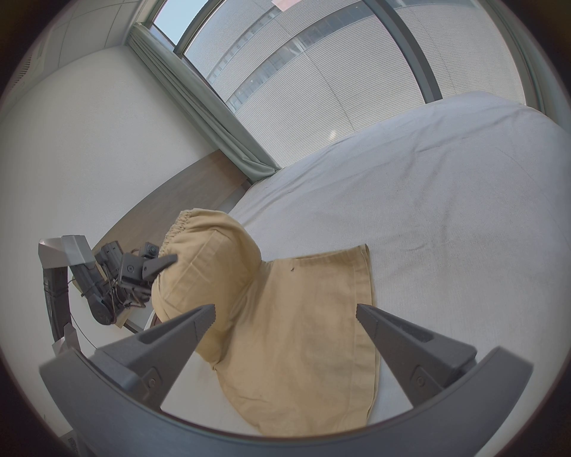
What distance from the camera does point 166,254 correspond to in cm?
18.5

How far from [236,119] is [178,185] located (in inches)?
26.22

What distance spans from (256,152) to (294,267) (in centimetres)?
115.6

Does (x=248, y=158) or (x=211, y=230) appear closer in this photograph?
(x=211, y=230)

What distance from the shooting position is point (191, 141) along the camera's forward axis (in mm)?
1076

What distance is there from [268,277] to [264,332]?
113 millimetres

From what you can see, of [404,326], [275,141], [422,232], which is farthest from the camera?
[275,141]

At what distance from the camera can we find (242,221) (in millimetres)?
724

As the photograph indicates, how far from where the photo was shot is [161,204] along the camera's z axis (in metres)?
0.833

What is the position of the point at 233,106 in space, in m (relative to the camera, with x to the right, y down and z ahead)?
(-0.420, -1.014, 1.030)

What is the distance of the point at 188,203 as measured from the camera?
97.0cm

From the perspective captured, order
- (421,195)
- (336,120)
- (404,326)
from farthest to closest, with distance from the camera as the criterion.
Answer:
(336,120), (421,195), (404,326)

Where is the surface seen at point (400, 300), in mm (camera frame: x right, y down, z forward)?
(133, 82, 140)

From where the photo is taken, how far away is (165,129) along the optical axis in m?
0.911

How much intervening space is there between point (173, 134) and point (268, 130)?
790mm

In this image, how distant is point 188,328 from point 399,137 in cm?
70.8

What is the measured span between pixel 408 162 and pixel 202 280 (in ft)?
1.635

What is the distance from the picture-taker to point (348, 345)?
0.141m

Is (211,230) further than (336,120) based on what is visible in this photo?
No

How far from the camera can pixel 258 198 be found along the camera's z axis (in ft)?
2.905

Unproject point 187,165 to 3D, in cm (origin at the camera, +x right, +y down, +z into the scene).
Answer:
(-75.2, -49.7, 103.3)

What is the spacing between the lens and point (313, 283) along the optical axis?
0.240m

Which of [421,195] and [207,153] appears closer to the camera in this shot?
[421,195]
